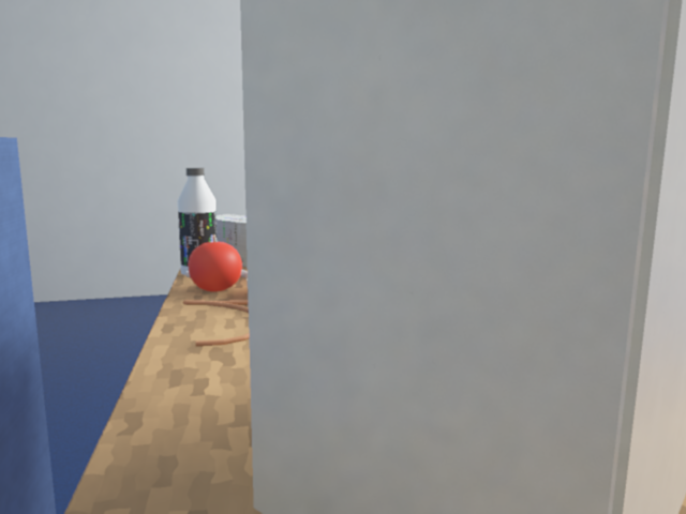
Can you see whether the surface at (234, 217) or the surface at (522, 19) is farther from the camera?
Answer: The surface at (234, 217).
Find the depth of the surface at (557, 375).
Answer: Close to 21cm.
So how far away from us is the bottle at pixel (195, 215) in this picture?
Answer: Depth: 92cm.
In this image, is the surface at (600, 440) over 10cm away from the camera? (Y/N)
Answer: Y
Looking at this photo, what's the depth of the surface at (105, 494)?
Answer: The camera is 35cm from the surface at (105, 494).
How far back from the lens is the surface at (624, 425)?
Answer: That's 21cm.
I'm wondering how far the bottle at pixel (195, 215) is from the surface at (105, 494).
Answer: roughly 61cm
